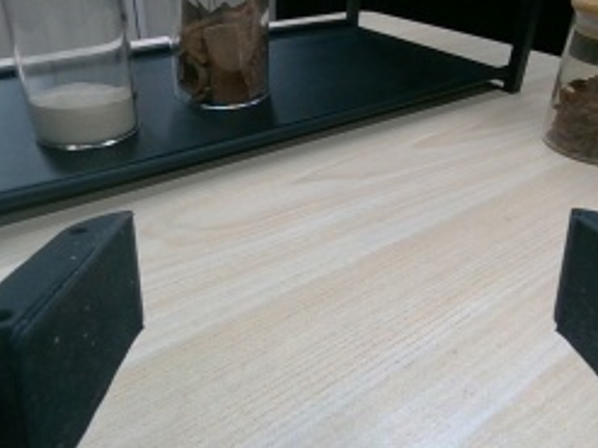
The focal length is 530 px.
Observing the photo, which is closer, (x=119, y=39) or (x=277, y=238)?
(x=277, y=238)

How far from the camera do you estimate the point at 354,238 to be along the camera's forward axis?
232 millimetres

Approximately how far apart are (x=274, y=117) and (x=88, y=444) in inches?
8.80

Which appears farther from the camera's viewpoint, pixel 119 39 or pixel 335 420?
pixel 119 39

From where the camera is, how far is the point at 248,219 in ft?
0.803

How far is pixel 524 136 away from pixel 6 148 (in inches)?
11.98

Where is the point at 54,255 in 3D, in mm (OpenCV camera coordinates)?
(-37, 5, 80)

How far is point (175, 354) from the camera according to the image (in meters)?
0.175

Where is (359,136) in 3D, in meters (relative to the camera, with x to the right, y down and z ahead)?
(0.038, -0.055, 0.325)

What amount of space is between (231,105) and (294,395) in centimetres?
21.8

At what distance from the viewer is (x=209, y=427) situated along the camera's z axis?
152mm

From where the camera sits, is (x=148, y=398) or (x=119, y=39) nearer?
(x=148, y=398)

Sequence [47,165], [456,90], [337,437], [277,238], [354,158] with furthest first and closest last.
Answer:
1. [456,90]
2. [354,158]
3. [47,165]
4. [277,238]
5. [337,437]

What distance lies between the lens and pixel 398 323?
18.8 cm

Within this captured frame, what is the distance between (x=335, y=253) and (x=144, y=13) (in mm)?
1639

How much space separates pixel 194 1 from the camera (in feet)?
0.974

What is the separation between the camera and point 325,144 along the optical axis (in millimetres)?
315

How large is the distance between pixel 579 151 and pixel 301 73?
20.2 cm

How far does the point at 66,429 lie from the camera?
74 mm

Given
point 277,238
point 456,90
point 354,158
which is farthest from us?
point 456,90

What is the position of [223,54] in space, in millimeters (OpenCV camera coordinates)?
(-45, -103, 314)

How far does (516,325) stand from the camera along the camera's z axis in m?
0.187

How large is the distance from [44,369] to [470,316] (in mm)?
157
